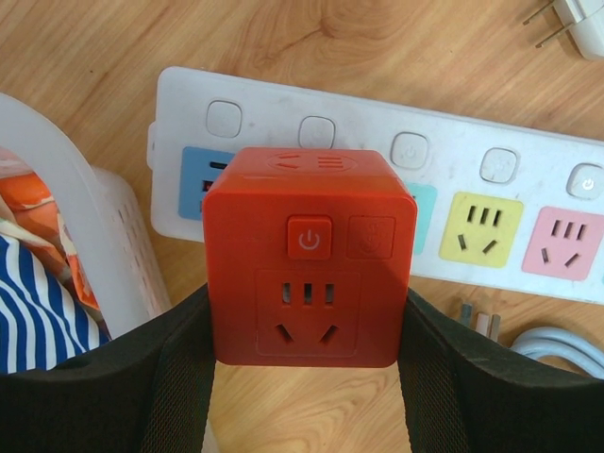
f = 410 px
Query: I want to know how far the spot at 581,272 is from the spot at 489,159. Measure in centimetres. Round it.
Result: 8 centimetres
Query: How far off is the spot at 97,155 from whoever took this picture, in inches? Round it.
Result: 9 inches
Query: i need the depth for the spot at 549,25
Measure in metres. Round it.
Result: 0.19 metres
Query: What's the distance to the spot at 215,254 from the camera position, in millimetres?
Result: 111 millimetres
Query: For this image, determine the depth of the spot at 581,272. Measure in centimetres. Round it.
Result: 20 centimetres
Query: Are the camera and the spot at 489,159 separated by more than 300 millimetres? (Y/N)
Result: N
